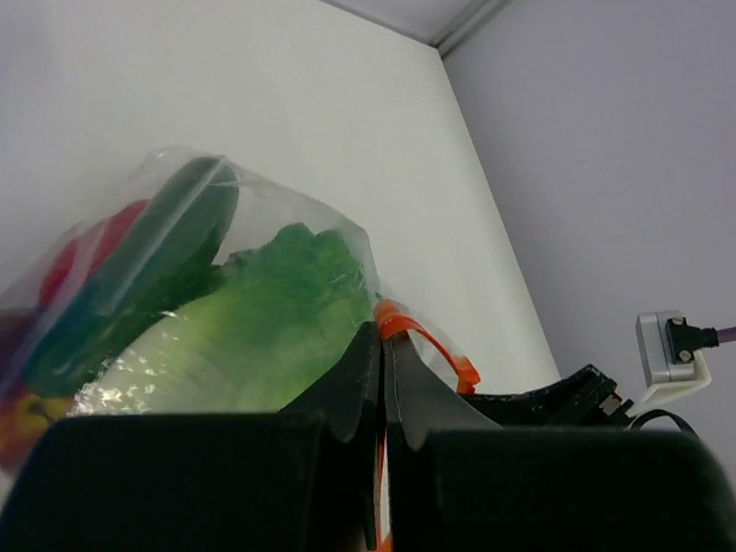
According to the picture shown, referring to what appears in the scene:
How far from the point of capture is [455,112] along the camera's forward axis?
721mm

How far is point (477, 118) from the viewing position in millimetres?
746

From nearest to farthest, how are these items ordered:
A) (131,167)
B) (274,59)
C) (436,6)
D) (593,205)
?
(131,167) < (274,59) < (593,205) < (436,6)

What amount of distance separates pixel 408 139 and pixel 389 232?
160 millimetres

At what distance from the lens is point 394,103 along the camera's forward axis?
0.62 metres

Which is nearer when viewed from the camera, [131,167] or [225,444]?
[225,444]

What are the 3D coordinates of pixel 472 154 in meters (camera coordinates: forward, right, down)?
(0.707, 0.159, -0.185)

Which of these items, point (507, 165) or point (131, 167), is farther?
point (507, 165)

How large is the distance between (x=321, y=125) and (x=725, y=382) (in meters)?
0.55

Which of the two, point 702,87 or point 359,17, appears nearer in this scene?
point 702,87

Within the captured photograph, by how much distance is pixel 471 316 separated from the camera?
22.04 inches

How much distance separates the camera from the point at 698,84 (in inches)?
20.90

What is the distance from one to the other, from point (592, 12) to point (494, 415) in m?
0.60

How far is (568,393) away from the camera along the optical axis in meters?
0.25

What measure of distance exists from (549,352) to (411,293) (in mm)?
261

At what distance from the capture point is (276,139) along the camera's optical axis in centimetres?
46.4

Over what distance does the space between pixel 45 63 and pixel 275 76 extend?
0.21 meters

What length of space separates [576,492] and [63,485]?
35 millimetres

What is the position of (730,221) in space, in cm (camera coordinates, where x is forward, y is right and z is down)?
(51.7, 41.2, -6.2)

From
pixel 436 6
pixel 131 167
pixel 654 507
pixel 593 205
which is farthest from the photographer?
pixel 436 6

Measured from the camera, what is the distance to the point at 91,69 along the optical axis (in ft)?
1.21

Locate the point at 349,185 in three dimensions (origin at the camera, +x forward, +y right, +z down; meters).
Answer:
(0.509, -0.019, -0.098)

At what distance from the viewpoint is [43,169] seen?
321 mm
